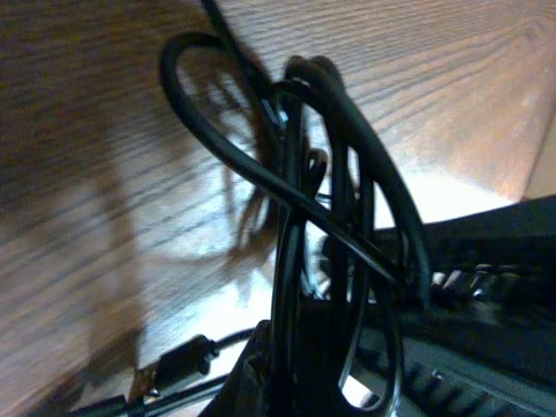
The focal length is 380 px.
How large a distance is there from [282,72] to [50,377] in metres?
0.12

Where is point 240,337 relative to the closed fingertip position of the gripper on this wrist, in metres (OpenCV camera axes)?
(-0.019, 0.024, 0.073)

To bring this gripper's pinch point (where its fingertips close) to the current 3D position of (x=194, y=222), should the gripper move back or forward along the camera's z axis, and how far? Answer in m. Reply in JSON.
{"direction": "forward", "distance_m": 0.031}

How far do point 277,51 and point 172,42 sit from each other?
0.132ft

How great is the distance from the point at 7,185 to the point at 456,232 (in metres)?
0.11

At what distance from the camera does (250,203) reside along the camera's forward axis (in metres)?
0.14

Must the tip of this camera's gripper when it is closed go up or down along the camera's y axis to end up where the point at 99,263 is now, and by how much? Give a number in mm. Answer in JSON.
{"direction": "up", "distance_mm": 19}

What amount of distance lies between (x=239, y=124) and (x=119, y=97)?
0.135 ft

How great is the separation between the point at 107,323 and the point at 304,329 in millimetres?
63

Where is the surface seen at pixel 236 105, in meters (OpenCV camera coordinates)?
(-0.013, -0.033, 0.122)

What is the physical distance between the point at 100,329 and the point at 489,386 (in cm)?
10.3

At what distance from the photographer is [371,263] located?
0.297 ft

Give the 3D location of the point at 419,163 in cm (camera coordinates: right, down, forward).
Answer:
(10.0, -3.1, 26.0)

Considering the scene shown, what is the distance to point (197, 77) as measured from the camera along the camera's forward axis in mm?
107

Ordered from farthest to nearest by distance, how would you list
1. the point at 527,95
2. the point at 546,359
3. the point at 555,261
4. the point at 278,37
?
the point at 527,95 > the point at 278,37 > the point at 555,261 > the point at 546,359

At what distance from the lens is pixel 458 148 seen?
1.033 feet

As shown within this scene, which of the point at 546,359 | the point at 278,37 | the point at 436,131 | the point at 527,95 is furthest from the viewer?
the point at 527,95

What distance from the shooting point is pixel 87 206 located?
0.10 m

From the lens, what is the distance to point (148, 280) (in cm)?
12.0

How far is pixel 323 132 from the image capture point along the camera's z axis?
15.9cm

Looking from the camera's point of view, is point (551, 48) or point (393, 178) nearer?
point (393, 178)

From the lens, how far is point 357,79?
16.7cm

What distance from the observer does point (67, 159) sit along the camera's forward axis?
0.295 feet

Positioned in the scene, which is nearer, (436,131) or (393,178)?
(393,178)

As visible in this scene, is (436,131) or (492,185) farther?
(492,185)

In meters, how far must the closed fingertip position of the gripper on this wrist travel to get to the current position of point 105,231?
0.06

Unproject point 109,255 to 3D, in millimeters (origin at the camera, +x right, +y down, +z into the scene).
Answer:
(-47, 13, 107)
